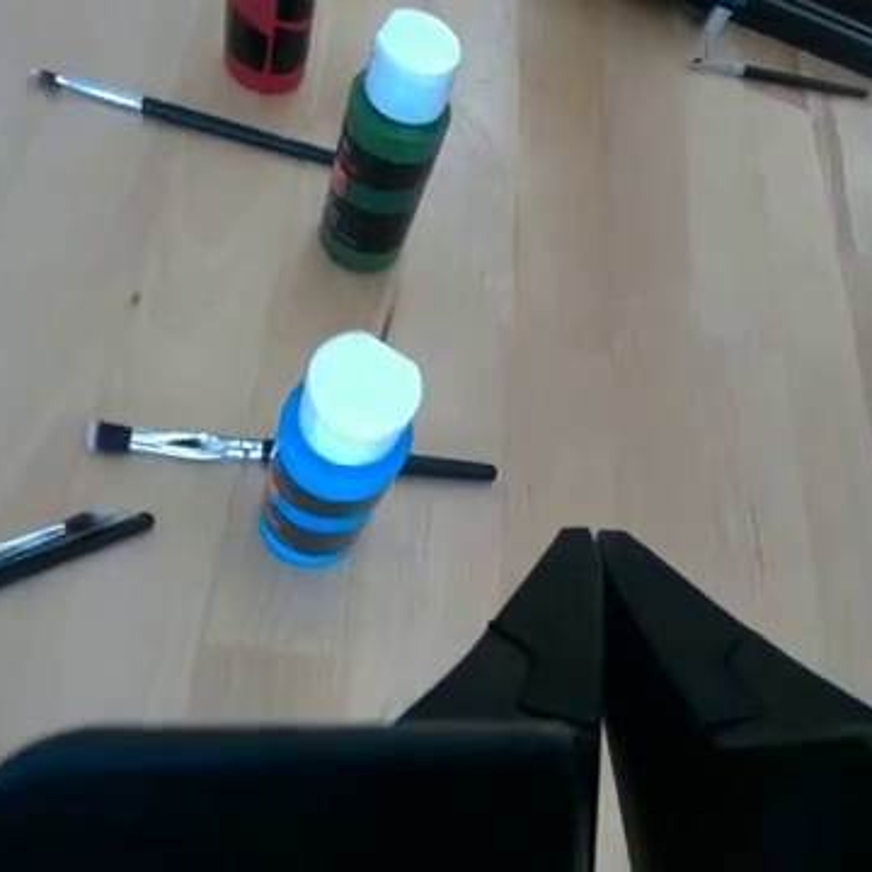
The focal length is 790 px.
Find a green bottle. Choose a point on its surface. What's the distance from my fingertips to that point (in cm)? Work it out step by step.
Where the fingertips would meet: at (602, 565), depth: about 10.9 cm
Green bottle: at (388, 141), depth: about 25.4 cm
Forward = object depth - fingertip depth = 25.4 - 10.9 = 14.5 cm
Right of the fingertips: about -5.5 cm
Down from the fingertips: about -11.2 cm
Straight-line distance = sqrt(forward^2 + right^2 + down^2) = sqrt(14.5^2 + (-5.5)^2 + (-11.2)^2) = 19.1 cm
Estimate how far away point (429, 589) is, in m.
0.269
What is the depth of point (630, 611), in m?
0.081
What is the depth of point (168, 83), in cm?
31.8
